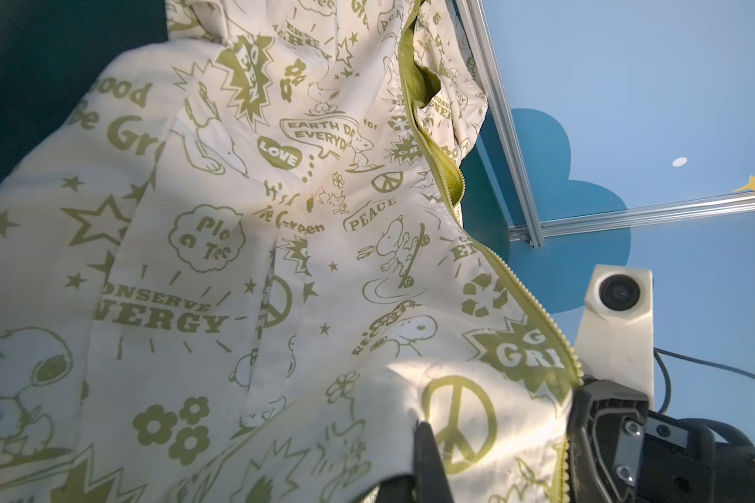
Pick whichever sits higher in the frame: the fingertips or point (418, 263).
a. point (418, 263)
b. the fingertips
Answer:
a
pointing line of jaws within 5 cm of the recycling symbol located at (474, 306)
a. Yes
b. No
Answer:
a
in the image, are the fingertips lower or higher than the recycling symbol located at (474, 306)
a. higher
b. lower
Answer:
b
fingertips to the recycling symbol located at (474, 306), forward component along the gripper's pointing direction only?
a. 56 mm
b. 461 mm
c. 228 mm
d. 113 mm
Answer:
a
